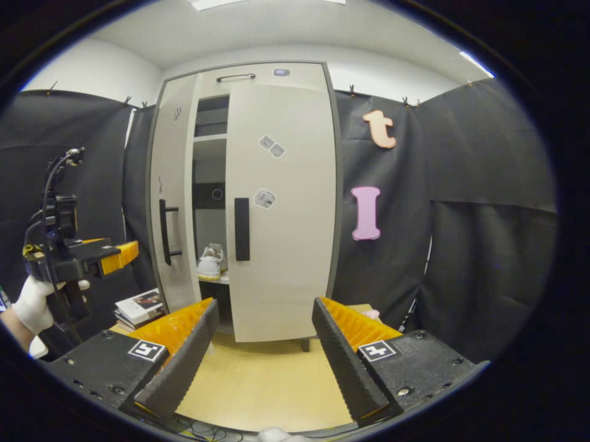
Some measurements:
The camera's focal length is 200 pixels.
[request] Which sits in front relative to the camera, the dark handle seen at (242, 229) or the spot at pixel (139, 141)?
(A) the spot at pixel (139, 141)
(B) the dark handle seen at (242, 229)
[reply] (B)
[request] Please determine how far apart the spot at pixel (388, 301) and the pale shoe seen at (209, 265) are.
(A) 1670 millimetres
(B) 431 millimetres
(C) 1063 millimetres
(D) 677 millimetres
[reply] (C)
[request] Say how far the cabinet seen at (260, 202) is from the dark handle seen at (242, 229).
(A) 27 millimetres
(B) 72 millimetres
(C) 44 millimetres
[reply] (B)
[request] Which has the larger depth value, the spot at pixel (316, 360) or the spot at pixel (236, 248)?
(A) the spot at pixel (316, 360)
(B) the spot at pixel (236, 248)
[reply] (A)
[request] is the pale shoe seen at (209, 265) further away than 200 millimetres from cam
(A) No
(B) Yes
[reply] (B)
